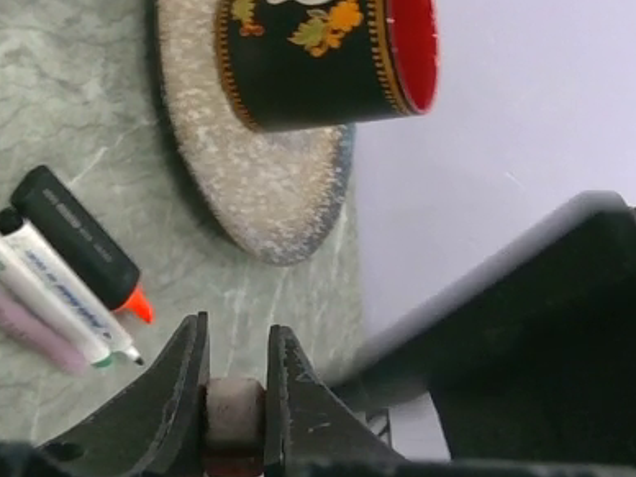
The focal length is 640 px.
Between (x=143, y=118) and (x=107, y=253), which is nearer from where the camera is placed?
(x=107, y=253)

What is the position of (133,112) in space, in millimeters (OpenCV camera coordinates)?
(-98, -67, 337)

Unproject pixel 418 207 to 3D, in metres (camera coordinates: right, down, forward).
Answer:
(0.100, -0.031, 0.654)

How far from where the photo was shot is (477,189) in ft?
2.066

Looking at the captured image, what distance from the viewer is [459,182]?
636 mm

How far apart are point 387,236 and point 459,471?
637mm

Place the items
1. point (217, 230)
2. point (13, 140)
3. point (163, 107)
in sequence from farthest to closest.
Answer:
point (217, 230)
point (163, 107)
point (13, 140)

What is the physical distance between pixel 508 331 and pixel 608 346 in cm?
2.2

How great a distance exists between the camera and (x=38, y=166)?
0.272m

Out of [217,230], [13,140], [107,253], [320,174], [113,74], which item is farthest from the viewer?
[320,174]

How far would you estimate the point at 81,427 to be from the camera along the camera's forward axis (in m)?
0.082

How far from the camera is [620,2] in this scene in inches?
22.38

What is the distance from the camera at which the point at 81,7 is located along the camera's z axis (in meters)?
0.304

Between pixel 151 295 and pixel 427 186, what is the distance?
0.372m

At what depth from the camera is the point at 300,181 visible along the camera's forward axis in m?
0.498

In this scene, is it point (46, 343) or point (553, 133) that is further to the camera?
point (553, 133)

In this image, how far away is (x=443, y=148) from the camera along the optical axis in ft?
2.098

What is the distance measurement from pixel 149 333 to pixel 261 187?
0.142 m

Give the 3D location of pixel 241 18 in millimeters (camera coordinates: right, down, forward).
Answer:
(-46, -131, 384)

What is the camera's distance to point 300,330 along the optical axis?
512 millimetres

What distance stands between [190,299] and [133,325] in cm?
5.3

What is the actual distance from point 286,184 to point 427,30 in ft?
0.469

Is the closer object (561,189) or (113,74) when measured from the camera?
(113,74)
